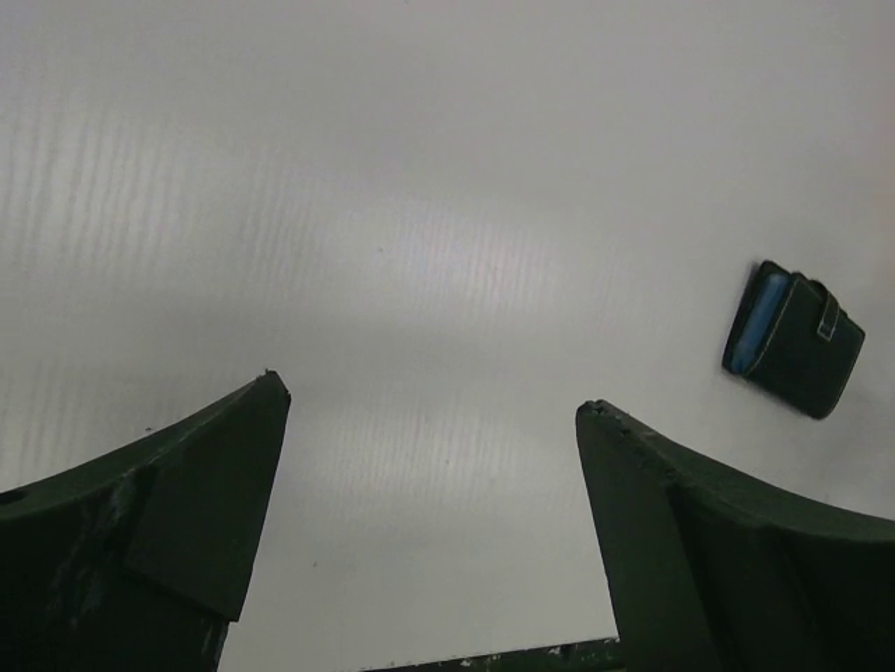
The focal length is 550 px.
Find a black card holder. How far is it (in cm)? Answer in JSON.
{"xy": [806, 356], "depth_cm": 35.3}
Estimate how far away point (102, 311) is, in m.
0.20
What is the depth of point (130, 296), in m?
0.20
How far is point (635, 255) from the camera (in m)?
0.31
